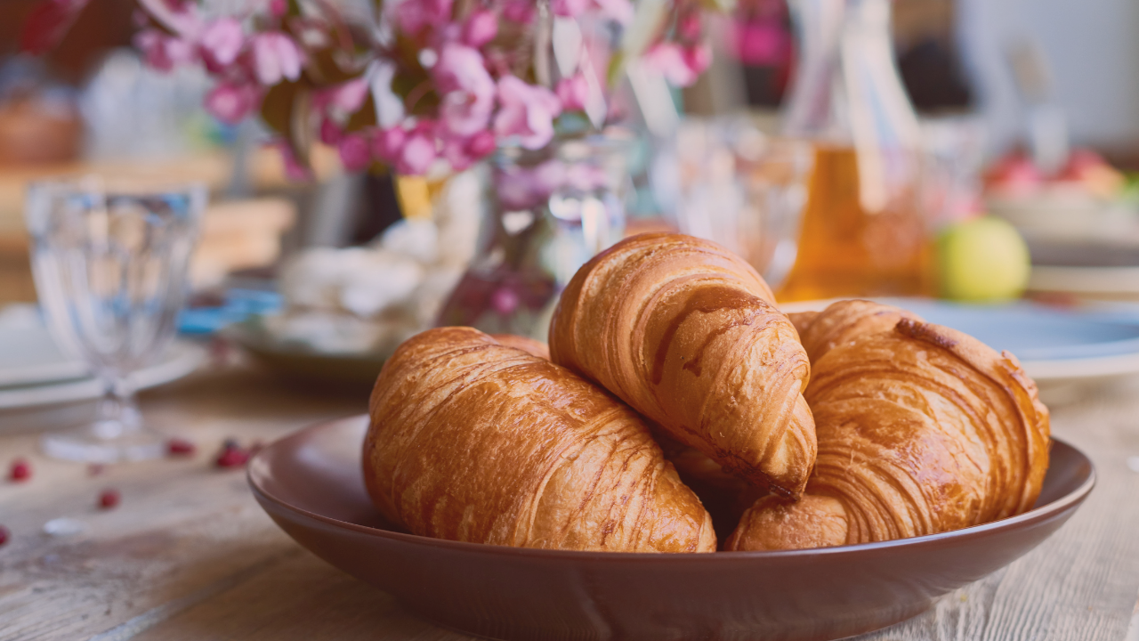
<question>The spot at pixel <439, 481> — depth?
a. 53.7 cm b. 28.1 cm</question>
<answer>a</answer>
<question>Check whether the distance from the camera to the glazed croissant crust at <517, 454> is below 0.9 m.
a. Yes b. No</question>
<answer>a</answer>
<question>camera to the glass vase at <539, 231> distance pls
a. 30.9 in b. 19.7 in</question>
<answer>a</answer>
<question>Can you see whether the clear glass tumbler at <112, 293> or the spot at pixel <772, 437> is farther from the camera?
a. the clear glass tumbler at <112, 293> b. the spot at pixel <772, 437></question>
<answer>a</answer>
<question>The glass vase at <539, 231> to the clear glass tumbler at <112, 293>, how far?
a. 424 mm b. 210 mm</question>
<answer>b</answer>
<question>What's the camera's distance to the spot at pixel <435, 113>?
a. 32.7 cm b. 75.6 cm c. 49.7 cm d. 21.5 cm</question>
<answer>b</answer>
